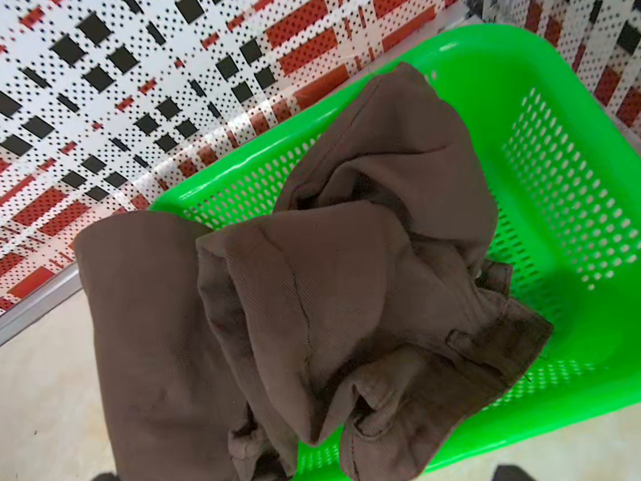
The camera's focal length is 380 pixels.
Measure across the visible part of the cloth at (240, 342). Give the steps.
Real size: about 32.1 cm
Opposite edges: (103, 401), (493, 235)
Apparent size = sqrt((493 - 103)^2 + (401 - 235)^2) = 424 px
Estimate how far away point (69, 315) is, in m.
0.498
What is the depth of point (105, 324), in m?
0.299
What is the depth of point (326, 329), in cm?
21.5
